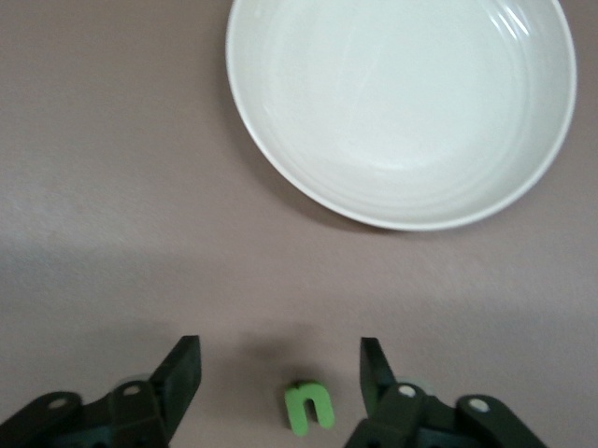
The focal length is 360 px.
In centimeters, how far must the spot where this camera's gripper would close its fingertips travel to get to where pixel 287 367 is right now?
3.6

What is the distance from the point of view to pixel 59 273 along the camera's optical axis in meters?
0.195

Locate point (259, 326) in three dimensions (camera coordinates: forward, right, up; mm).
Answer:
(199, -23, -54)

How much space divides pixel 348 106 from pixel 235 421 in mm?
189

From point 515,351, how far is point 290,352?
0.130m

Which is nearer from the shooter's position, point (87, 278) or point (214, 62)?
point (87, 278)

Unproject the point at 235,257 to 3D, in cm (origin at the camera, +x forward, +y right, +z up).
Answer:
(20.3, -3.7, -1.6)

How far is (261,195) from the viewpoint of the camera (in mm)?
209

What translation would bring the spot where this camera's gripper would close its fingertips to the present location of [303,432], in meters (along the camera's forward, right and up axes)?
(0.022, 0.011, -0.044)

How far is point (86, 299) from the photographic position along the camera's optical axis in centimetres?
19.4

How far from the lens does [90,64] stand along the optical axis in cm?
21.2

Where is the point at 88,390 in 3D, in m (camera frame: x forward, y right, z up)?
(0.188, -0.112, -0.085)

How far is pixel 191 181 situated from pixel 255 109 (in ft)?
0.180

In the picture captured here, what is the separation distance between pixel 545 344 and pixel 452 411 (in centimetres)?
14.1

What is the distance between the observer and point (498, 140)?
0.709ft

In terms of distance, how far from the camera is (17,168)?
20.0 centimetres

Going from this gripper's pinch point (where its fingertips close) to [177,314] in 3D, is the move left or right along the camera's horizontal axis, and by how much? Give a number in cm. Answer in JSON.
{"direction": "left", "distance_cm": 5.7}

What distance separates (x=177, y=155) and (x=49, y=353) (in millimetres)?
126

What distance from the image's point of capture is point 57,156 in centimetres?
20.3

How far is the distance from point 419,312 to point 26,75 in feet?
0.867

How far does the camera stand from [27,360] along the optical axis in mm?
188

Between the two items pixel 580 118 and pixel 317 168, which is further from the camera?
pixel 580 118

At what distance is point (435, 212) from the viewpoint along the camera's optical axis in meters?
0.197

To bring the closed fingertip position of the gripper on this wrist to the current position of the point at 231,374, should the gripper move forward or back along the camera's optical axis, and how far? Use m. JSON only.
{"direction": "forward", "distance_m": 0.030}

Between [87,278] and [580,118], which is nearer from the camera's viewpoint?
[87,278]
